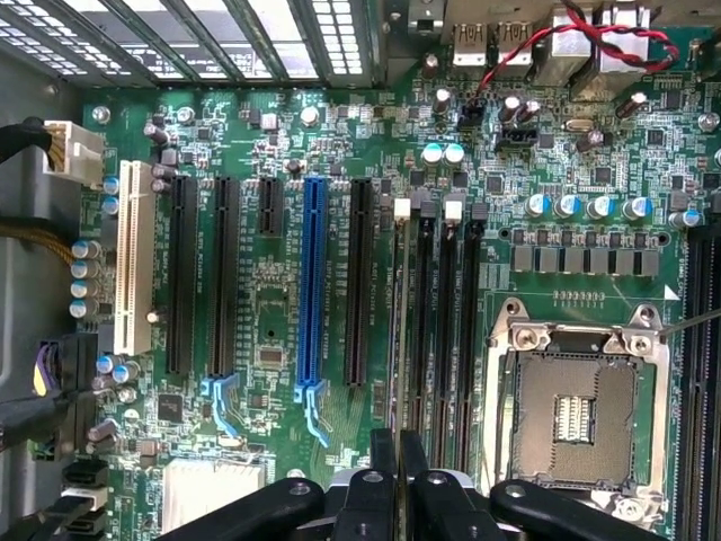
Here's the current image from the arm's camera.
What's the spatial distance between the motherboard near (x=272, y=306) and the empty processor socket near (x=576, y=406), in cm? Approximately 14 centimetres.
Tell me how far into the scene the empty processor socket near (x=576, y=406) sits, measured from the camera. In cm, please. Approximately 19 centimetres.
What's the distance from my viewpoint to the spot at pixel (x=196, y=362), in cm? Approximately 21 centimetres.
